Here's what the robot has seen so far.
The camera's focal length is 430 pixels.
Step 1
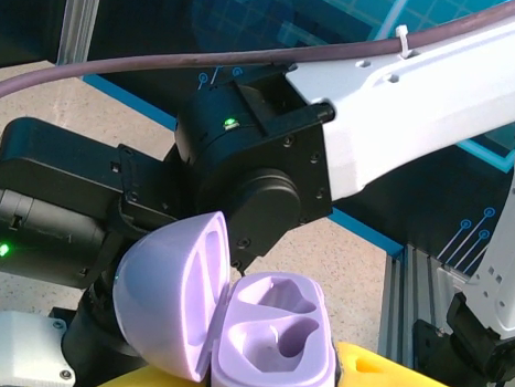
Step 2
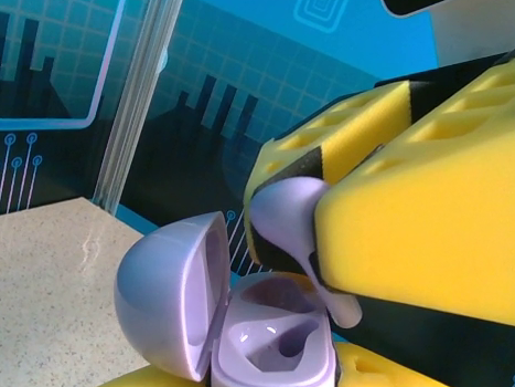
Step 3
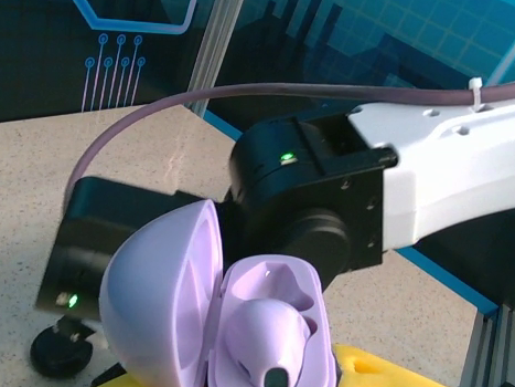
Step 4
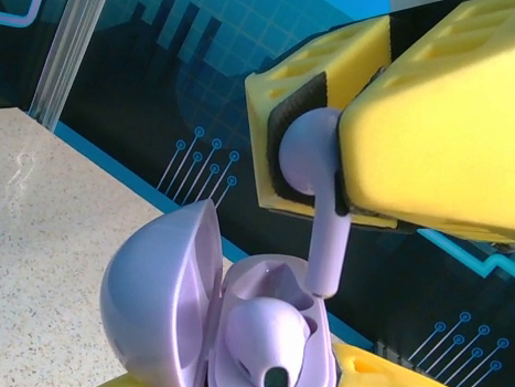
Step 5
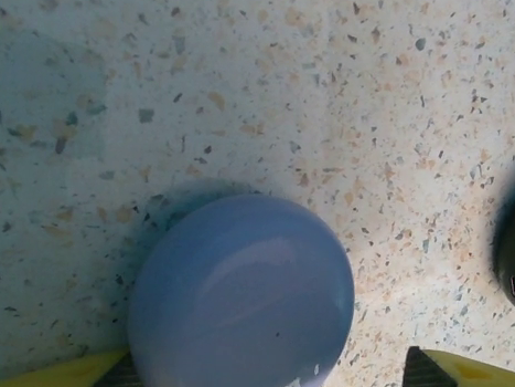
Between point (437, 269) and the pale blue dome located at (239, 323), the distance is 8.2cm.
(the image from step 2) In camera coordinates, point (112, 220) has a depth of 78.8cm.
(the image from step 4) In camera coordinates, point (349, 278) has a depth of 72.3cm.
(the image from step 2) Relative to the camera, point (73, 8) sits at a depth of 62.6cm.
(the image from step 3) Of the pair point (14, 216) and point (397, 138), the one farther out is point (14, 216).
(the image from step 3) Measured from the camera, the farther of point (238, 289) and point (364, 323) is point (364, 323).
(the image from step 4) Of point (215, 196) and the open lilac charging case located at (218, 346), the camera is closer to the open lilac charging case located at (218, 346).
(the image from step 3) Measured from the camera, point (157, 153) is 71.9cm away.
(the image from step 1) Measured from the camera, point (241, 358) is 6.6cm away.
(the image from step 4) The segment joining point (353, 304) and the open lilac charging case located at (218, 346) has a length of 70.3cm.
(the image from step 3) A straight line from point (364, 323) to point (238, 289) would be 51.6cm long.
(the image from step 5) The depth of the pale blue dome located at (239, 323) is 7.8cm.
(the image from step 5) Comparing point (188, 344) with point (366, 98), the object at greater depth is point (366, 98).
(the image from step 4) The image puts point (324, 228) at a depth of 7.3cm.
